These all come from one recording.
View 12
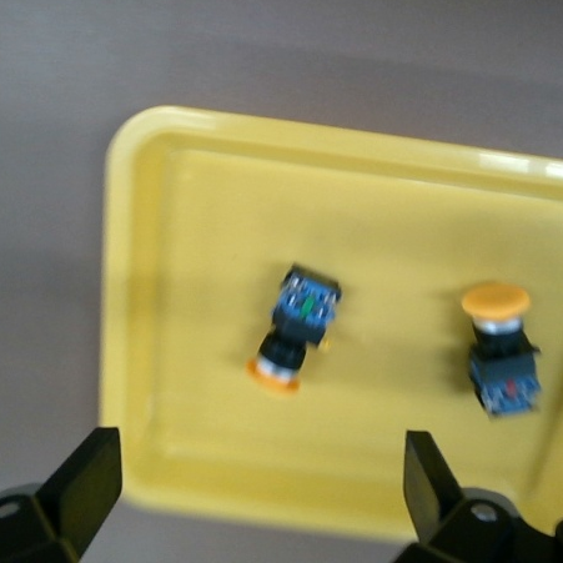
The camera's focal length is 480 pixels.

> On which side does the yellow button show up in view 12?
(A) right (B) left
A
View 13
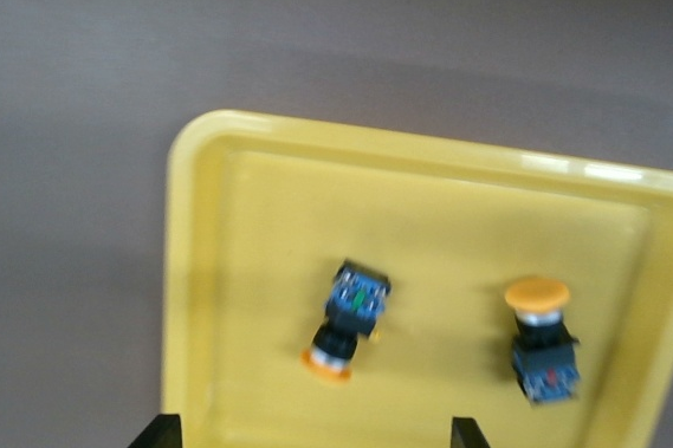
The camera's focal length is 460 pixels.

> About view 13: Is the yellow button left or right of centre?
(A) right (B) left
A
